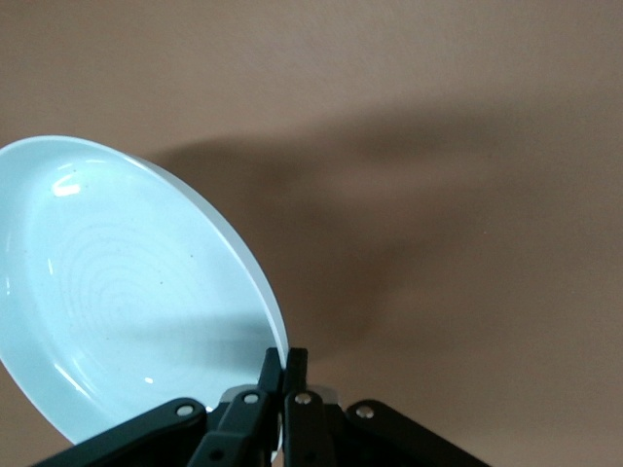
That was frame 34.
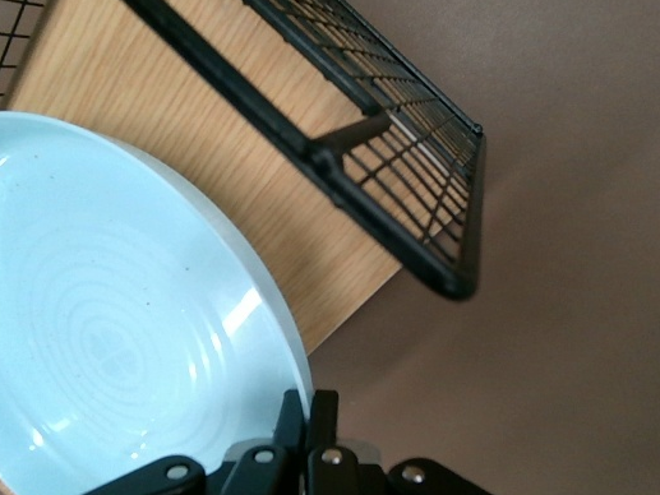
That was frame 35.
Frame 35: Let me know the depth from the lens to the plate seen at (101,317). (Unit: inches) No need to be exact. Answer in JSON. {"result_in": 7}
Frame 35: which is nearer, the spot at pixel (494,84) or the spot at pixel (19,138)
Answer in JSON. {"result": "spot at pixel (19,138)"}
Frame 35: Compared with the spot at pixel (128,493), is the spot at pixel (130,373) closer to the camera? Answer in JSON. {"result": false}
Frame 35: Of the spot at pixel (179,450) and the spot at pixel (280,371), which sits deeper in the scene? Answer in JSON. {"result": "spot at pixel (179,450)"}
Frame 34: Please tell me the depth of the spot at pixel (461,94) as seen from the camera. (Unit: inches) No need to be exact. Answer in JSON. {"result_in": 9}
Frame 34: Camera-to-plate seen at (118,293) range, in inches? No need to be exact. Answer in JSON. {"result_in": 7}
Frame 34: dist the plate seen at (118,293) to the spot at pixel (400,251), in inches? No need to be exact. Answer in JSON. {"result_in": 7}
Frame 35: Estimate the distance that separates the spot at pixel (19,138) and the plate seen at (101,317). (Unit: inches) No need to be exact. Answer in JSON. {"result_in": 3}
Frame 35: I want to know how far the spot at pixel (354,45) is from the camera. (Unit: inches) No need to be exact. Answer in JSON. {"result_in": 7}
